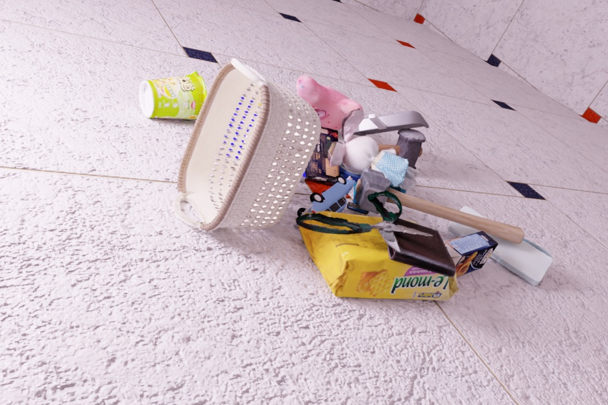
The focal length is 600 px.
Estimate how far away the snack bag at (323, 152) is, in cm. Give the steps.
Opposite edges: (336, 131), (318, 182)
Actual span ≈ 11.0 cm
Span in the image = √((336 - 318)² + (182 - 131)²) = 54 px
Distance = focal length · actual span / span in the image = 600 · 11.0 / 54 = 122.2 cm
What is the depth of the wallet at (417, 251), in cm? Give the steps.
Opposite edges: (388, 248), (455, 267)
Actual span ≈ 10.6 cm
Span in the image = √((455 - 388)² + (267 - 248)²) = 70 px
Distance = focal length · actual span / span in the image = 600 · 10.6 / 70 = 90.9 cm
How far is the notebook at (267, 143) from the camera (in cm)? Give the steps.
Opposite edges: (269, 87), (269, 187)
Actual span ≈ 19.9 cm
Span in the image = 187 - 87 = 100 px
Distance = focal length · actual span / span in the image = 600 · 19.9 / 100 = 119.4 cm
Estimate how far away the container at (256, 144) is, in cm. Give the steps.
Opposite edges: (271, 82), (203, 230)
Actual span ≈ 24.6 cm
Span in the image = √((271 - 203)² + (230 - 82)²) = 163 px
Distance = focal length · actual span / span in the image = 600 · 24.6 / 163 = 90.6 cm
